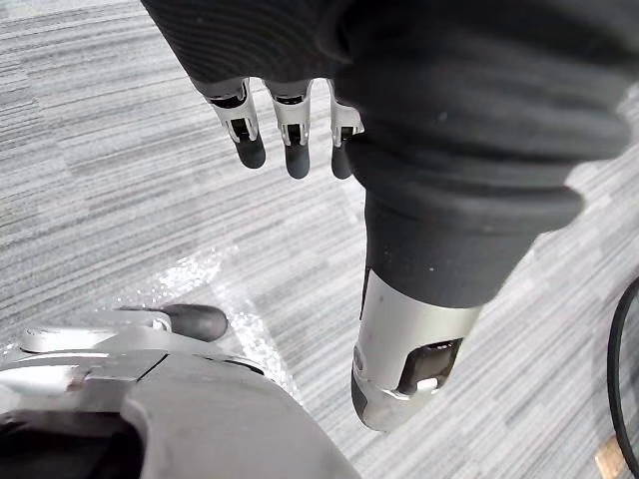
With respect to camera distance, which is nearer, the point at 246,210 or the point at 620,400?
the point at 246,210

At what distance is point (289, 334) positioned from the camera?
570 millimetres

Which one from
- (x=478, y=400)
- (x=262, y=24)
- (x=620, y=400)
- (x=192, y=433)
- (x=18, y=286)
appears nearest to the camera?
(x=262, y=24)

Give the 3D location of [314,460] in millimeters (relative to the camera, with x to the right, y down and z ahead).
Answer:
(-6, 90, 129)

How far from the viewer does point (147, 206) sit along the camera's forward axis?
20.13 inches

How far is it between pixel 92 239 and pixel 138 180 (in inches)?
4.71

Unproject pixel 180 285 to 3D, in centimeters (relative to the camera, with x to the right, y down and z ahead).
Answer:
(-25.2, 6.4, 51.6)

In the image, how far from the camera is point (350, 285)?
624 millimetres

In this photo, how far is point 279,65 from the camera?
8.0cm

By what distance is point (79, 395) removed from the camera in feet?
0.516

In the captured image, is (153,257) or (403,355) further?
(153,257)

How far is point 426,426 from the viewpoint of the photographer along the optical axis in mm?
647

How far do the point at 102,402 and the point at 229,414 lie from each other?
0.071 meters

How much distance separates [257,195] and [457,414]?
25.44 inches

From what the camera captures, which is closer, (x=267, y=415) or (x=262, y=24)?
(x=262, y=24)

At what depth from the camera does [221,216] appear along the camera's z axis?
1.801 ft

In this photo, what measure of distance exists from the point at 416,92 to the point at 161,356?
0.234m

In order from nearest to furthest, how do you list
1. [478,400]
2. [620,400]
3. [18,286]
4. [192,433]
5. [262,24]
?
[262,24]
[192,433]
[18,286]
[478,400]
[620,400]

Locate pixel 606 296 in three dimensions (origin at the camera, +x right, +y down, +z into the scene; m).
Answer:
(0.884, 0.154, 0.955)

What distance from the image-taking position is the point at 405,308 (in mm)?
75

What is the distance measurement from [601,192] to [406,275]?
1.320 meters

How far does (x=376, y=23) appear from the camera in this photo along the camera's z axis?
49 millimetres

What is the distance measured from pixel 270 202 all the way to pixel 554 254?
2.753 feet
